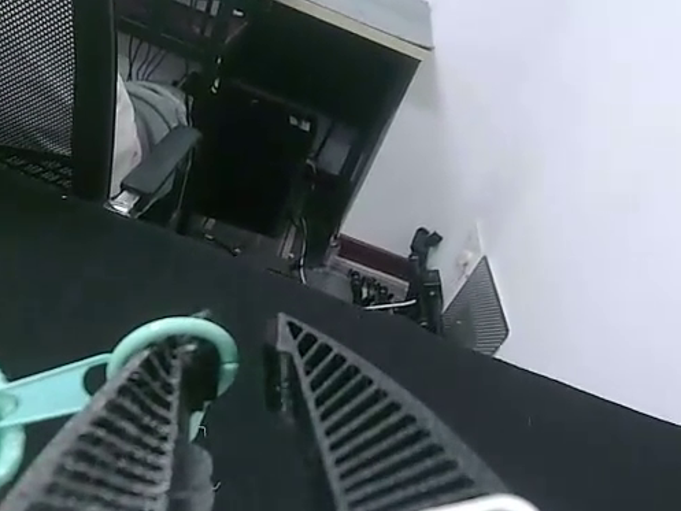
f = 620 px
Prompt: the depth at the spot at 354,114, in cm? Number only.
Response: 151.0

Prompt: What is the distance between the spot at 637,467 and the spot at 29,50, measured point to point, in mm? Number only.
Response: 607

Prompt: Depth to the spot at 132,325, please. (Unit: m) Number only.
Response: 0.383

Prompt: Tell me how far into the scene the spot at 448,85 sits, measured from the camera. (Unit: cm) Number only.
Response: 162.1

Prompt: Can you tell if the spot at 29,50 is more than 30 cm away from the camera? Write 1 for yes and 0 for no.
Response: 1

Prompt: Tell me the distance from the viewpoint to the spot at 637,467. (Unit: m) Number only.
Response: 0.446

